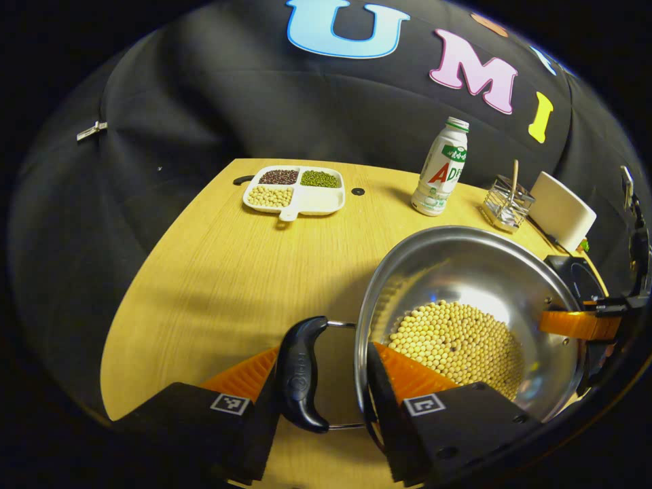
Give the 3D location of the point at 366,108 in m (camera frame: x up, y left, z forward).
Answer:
(0.411, -0.104, 0.463)

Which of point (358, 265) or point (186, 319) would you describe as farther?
point (358, 265)

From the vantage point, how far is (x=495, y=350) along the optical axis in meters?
0.152

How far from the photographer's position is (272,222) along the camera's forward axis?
294 millimetres

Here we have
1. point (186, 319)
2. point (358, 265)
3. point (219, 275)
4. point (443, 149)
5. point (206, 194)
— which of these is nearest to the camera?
point (186, 319)

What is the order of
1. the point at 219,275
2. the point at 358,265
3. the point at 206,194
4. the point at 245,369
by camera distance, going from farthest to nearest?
the point at 206,194 → the point at 358,265 → the point at 219,275 → the point at 245,369

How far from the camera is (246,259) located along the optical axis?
235mm

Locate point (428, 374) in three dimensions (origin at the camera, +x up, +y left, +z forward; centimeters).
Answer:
(-7.4, -5.1, 8.2)

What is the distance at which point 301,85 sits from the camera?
39.7cm

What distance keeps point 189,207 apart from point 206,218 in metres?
0.061

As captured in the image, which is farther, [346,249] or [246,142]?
[246,142]

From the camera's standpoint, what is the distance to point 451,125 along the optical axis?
25.0cm

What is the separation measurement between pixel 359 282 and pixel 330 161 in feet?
1.301

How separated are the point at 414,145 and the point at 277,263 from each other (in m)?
0.567

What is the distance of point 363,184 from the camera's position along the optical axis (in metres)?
0.428

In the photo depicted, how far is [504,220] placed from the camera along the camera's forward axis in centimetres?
34.2

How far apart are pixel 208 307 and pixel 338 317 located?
126 millimetres

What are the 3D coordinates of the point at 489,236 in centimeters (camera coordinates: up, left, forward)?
(1.1, -17.6, 18.6)

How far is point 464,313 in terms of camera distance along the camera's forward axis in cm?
19.3

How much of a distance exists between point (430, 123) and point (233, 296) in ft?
2.220

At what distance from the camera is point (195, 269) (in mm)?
213

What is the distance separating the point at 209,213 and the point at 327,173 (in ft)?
0.768

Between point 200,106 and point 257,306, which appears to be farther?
point 200,106
